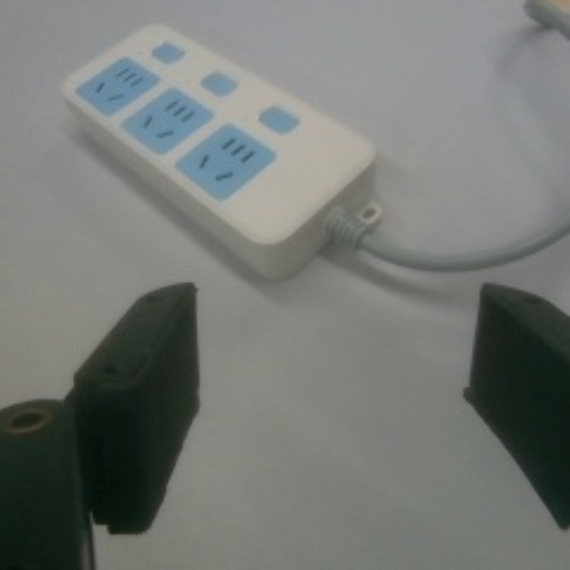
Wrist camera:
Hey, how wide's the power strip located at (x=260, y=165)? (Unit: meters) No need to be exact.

0.07 meters

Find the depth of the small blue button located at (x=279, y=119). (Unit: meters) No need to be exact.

0.24 meters

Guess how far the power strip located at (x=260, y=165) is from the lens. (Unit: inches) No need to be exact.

9 inches

